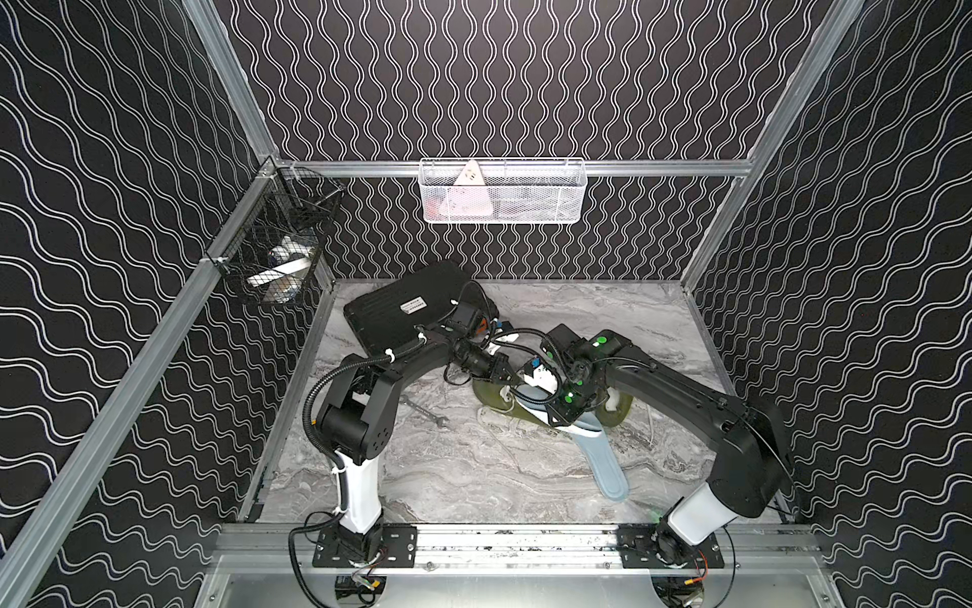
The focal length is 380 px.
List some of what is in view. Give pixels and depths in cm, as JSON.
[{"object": "silver combination wrench", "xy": [442, 420], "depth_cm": 93.1}]
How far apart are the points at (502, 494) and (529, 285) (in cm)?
64.6
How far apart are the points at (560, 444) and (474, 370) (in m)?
0.29
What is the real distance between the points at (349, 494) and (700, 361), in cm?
94.2
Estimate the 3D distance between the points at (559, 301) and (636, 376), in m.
0.65
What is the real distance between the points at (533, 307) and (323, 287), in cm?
69.4
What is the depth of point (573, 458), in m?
0.88
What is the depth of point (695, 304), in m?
1.24
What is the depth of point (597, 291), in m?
1.21
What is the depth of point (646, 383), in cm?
53.5
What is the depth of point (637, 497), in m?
0.82
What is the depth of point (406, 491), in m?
0.85
